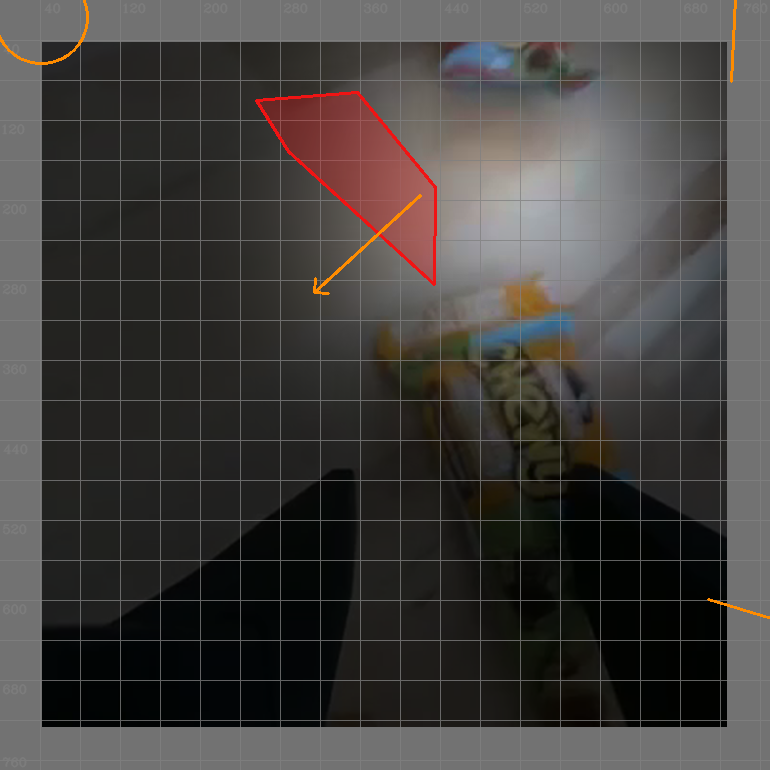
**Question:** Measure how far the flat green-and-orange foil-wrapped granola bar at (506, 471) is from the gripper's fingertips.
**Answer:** 0.9cm

